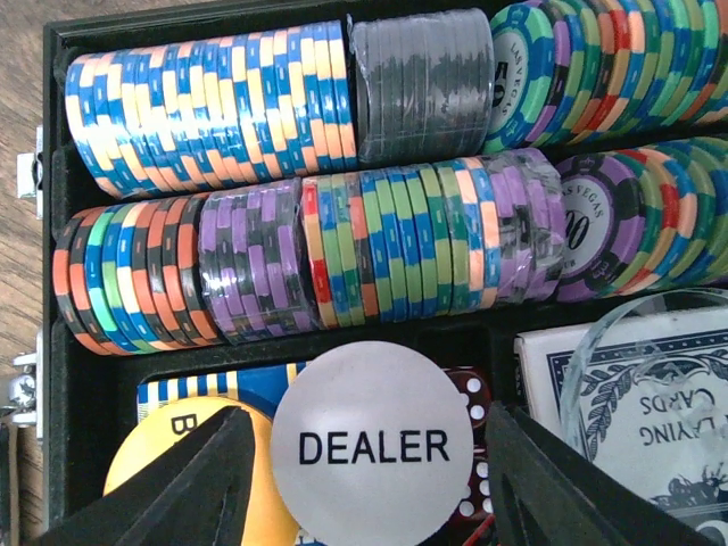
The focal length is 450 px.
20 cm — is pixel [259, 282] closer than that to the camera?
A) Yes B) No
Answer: A
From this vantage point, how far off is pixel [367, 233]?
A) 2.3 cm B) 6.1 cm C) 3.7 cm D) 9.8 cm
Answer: D
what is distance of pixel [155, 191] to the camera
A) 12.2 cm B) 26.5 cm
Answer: A
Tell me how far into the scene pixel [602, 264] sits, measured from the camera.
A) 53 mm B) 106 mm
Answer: B
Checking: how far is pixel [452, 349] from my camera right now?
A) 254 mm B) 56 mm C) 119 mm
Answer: C
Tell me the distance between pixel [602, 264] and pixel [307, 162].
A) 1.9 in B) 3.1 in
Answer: B
